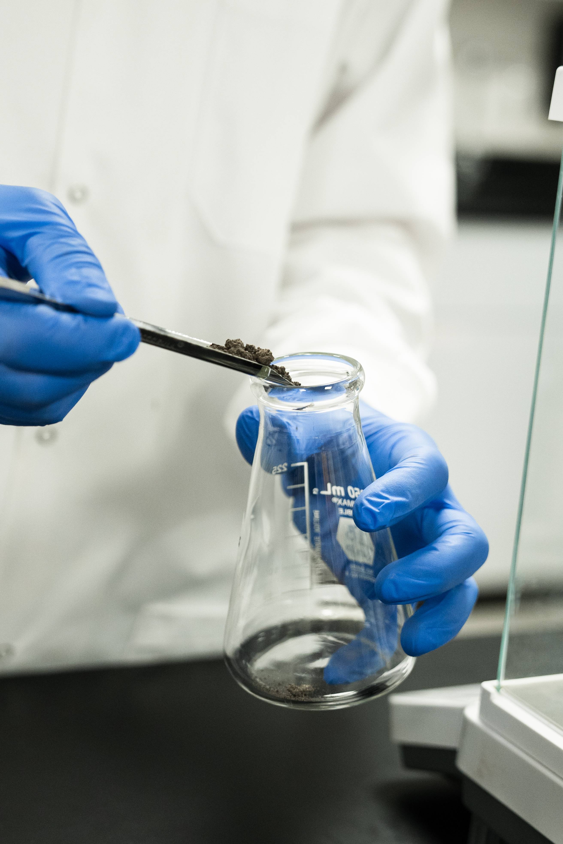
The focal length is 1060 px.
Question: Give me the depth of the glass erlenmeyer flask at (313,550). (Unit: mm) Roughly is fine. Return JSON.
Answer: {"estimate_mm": 439}

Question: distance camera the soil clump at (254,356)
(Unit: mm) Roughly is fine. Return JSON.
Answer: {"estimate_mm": 437}

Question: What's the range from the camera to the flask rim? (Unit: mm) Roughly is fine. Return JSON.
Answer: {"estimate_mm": 461}

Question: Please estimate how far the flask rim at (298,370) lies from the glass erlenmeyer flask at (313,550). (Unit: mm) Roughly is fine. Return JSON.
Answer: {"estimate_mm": 79}

